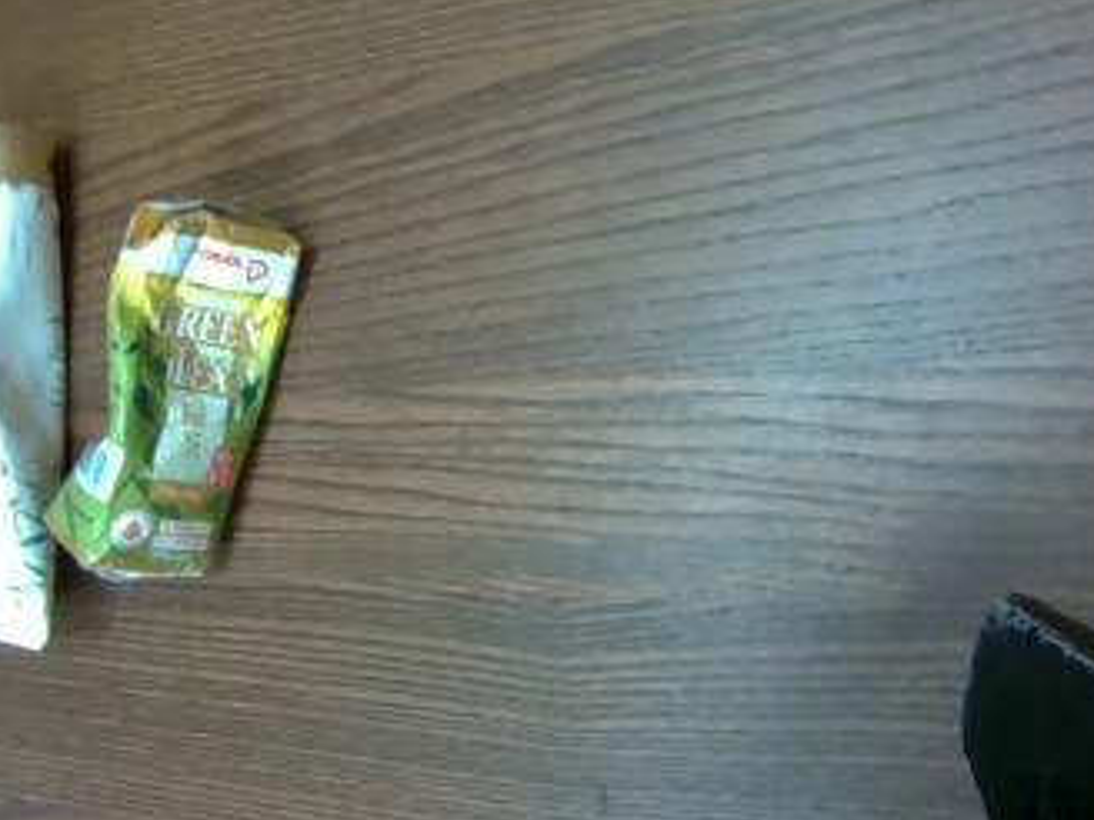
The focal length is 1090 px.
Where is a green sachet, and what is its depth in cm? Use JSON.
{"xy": [181, 428], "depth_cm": 39.0}
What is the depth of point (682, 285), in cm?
36.4
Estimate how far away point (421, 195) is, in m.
0.409
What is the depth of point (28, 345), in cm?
45.0
